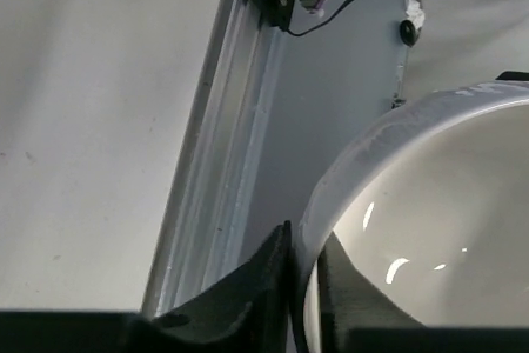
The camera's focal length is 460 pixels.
### So if I just push forward from here, do I pass within 4 cm of the white bowl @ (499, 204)?
Nope.

